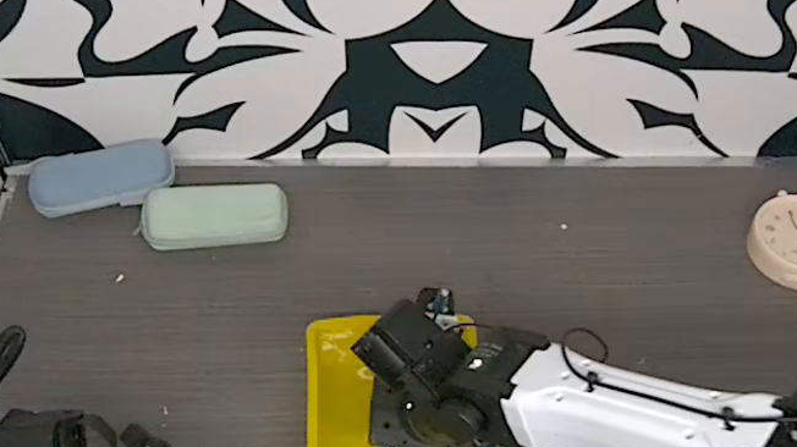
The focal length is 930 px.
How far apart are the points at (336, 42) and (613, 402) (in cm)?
69.3
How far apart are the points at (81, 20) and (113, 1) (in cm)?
4.8
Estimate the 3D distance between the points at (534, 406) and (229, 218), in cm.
62.2
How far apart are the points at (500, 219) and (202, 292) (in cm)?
38.4
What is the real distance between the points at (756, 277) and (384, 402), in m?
0.547
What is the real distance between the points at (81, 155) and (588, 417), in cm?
84.3
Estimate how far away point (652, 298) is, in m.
1.109
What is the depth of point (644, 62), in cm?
117.1
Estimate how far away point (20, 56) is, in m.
1.152
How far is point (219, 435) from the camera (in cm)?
102.9
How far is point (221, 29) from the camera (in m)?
1.127
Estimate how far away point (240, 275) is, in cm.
114.3
